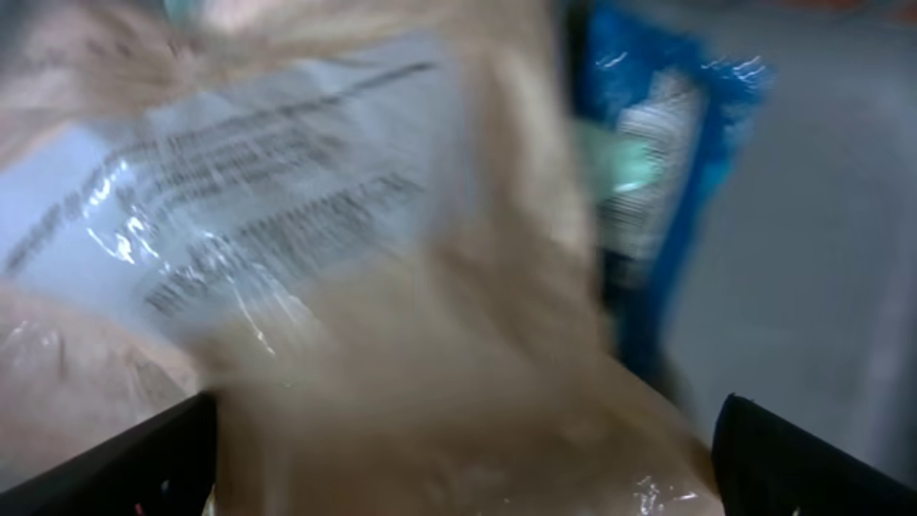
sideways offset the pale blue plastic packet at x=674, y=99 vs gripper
6.0 centimetres to the right, more or less.
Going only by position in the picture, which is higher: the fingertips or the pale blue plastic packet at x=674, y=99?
In the picture, the pale blue plastic packet at x=674, y=99 appears higher than the fingertips.
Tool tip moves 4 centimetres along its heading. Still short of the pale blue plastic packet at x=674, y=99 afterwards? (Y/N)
Y
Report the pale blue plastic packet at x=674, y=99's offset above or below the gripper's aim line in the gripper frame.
It's 5.6 centimetres up in the gripper's frame.
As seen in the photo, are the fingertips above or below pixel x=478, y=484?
The fingertips appear above pixel x=478, y=484 in the photo.
